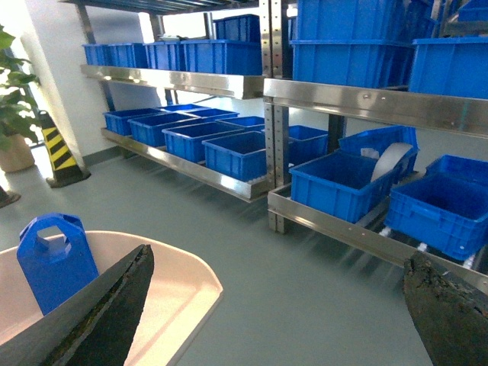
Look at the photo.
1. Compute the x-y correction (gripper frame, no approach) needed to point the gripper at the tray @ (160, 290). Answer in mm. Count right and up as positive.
[-92, -148]
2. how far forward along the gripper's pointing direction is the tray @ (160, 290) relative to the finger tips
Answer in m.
0.116
